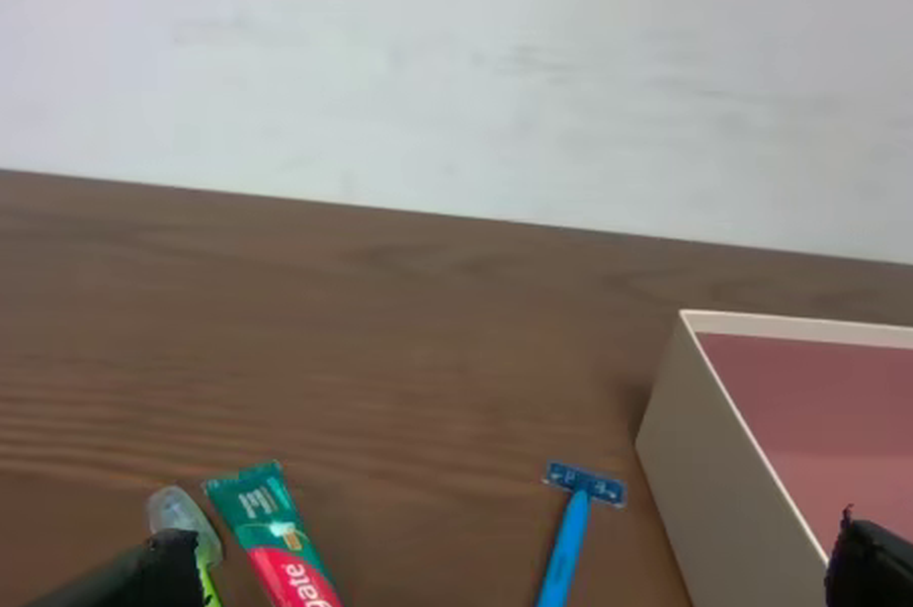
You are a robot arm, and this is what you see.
Prompt: Is the toothpaste neither right of the centre nor in the exact middle of the photo?
Response: yes

Prompt: Scanning the image from right to left, would you reach the toothpaste before or after the gripper?
Response: after

